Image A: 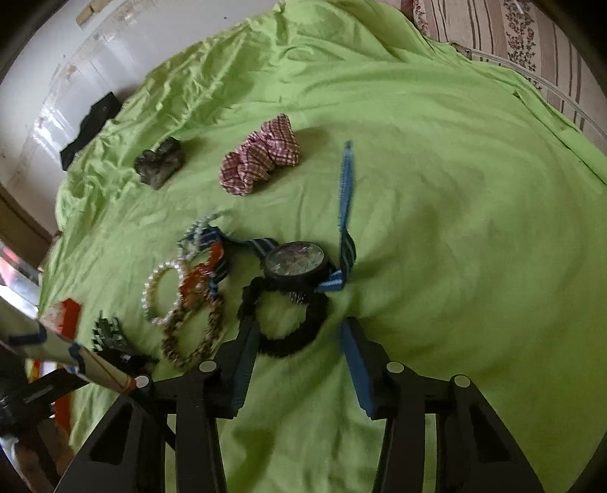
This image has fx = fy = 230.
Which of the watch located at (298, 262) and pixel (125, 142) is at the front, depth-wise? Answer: the watch located at (298, 262)
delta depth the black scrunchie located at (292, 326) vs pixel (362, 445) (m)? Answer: 0.050 meters
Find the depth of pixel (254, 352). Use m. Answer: 0.099 meters
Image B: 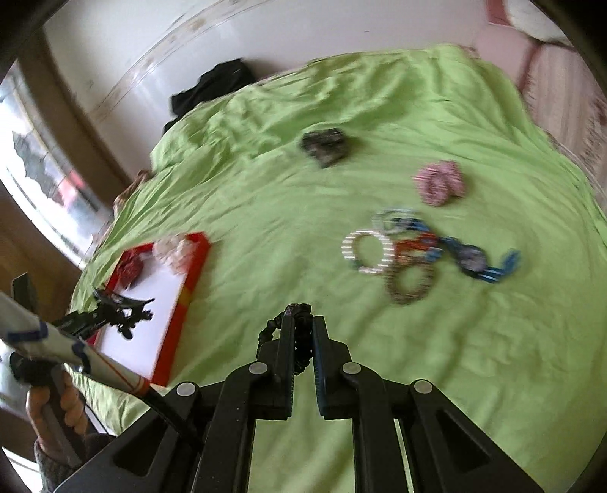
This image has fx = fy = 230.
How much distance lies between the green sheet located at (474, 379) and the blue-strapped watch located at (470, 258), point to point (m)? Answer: 0.138 meters
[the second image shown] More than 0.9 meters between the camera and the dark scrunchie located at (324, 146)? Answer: no
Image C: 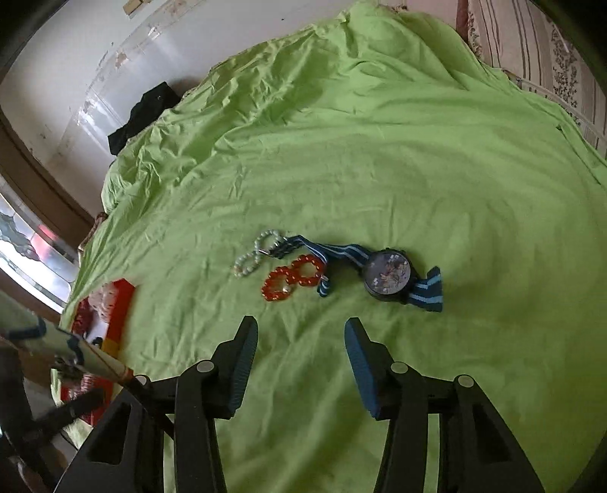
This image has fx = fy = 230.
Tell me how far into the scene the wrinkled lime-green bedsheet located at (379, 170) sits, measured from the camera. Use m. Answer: 0.229 meters
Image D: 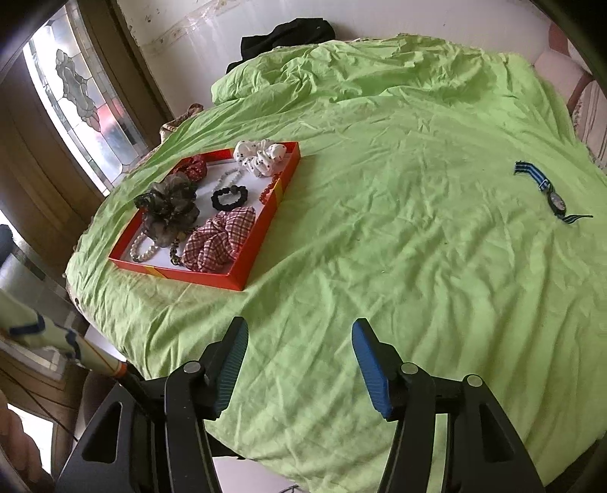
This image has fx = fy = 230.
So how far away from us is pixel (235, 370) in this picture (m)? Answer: 0.089 meters
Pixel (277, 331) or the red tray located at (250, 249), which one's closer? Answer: pixel (277, 331)
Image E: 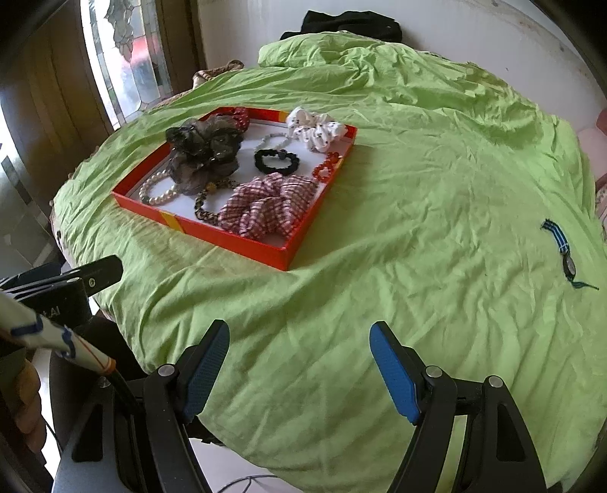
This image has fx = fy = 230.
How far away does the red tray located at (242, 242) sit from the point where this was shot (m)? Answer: 0.184 meters
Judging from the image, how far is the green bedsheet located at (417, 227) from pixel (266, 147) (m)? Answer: 0.230 meters
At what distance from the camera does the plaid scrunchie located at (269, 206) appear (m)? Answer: 0.196 meters
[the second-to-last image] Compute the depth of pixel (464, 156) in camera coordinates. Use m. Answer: 0.282 meters
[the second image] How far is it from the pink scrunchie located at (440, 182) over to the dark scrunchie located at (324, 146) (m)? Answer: 0.228 meters
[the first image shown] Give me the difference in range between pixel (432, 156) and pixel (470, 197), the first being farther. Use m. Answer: 0.029 meters
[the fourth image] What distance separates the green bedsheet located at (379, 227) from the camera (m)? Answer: 0.241 meters
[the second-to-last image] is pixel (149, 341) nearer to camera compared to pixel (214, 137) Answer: yes
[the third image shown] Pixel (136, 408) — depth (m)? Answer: 0.050 meters
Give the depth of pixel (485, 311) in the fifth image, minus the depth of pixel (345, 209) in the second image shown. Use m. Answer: -0.169 meters
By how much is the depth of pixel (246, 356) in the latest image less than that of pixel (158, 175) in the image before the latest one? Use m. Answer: 0.298 meters
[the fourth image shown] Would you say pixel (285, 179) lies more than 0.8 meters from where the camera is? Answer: no
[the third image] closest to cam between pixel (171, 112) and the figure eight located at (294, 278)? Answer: the figure eight located at (294, 278)
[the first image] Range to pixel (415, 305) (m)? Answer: 0.105 meters
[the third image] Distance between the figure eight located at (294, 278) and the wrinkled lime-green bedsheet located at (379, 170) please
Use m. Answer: 0.148 meters
